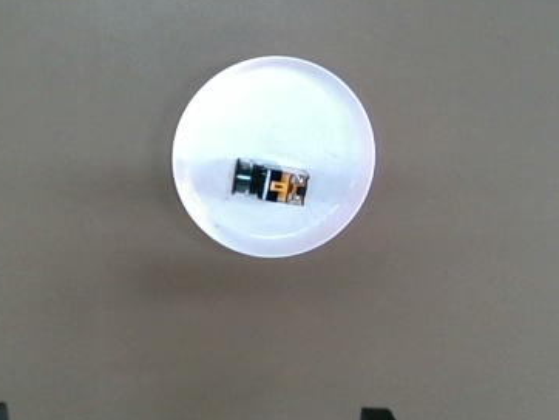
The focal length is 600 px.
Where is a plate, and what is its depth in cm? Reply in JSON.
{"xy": [281, 113], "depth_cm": 55.0}
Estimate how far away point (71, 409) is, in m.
0.614
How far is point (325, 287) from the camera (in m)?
0.594
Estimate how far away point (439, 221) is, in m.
0.583
